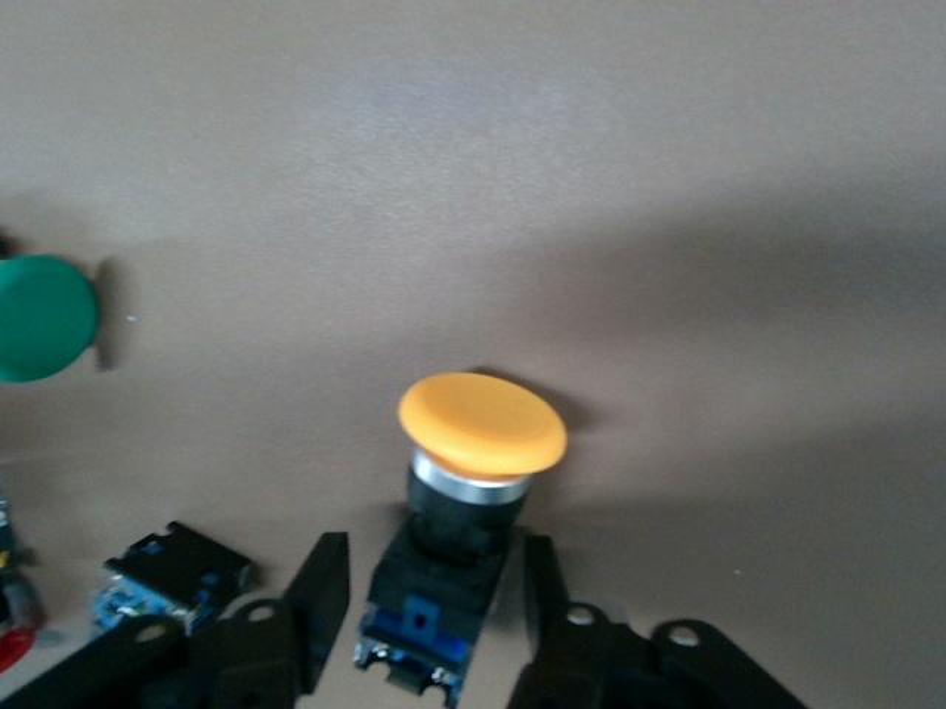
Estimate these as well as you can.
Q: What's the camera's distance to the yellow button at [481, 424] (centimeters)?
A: Around 12.2 centimeters.
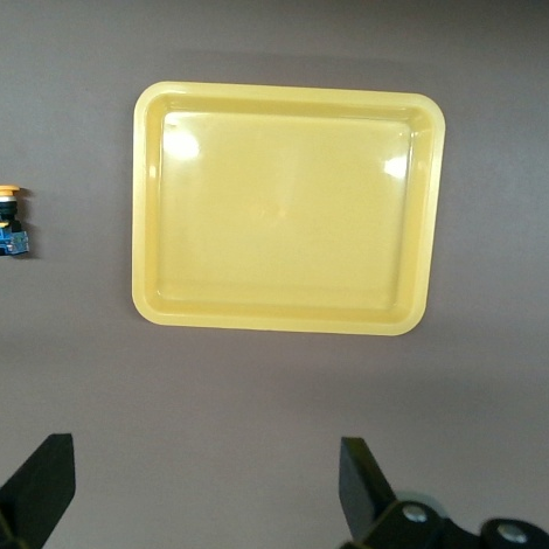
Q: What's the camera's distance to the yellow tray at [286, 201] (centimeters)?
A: Around 52.0 centimeters.
